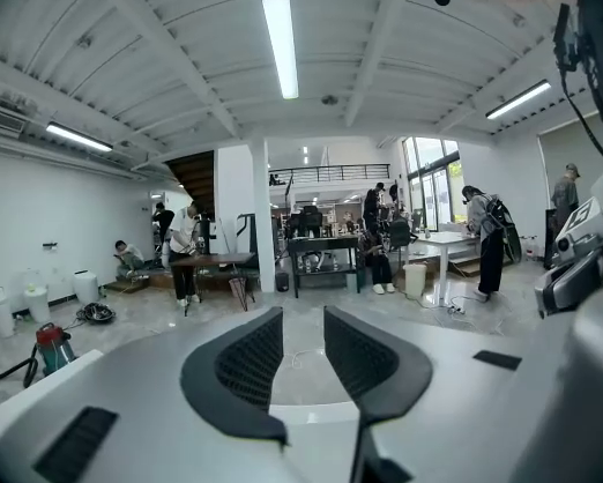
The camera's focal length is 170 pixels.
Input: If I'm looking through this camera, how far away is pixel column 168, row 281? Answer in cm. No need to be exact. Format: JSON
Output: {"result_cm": 303}
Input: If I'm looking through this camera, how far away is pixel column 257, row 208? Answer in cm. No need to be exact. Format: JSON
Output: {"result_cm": 292}
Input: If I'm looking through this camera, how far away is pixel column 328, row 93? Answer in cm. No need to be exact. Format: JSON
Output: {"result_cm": 195}
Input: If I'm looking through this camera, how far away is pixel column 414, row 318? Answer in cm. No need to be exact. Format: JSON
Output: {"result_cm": 171}
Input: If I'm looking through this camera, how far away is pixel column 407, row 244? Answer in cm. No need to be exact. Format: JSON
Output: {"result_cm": 258}
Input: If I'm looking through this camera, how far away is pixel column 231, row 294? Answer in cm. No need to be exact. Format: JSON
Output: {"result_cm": 291}
